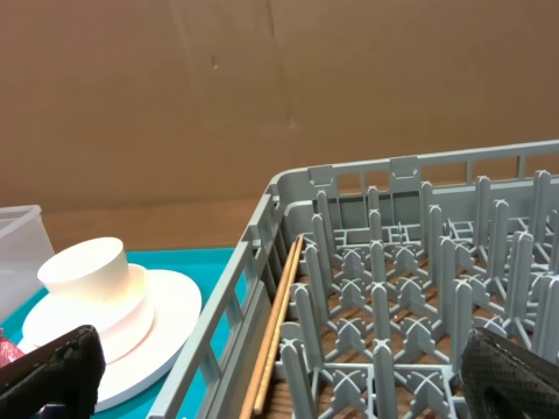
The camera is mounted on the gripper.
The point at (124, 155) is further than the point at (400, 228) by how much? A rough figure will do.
Around 26 cm, I think.
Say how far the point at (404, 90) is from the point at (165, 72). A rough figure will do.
Best guess: 38 cm.
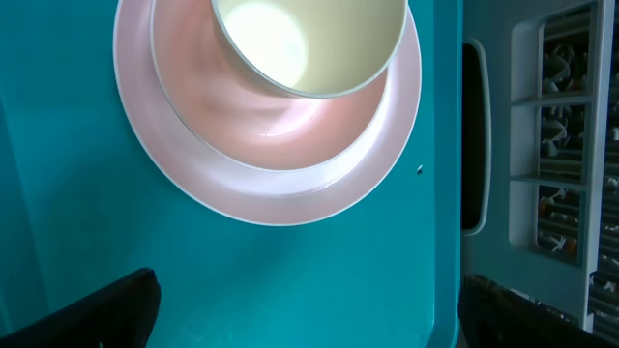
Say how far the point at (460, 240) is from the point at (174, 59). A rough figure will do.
Best guess: 25 cm.
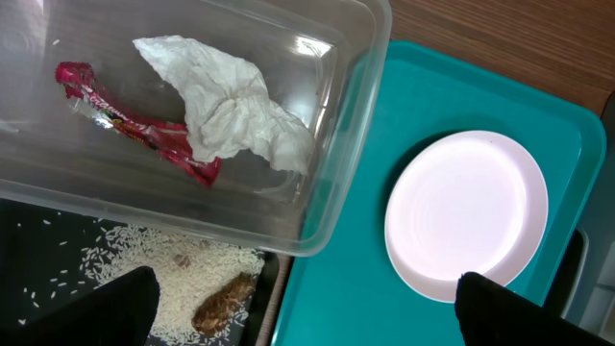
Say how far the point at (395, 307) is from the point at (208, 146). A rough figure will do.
Best guess: 27 cm.
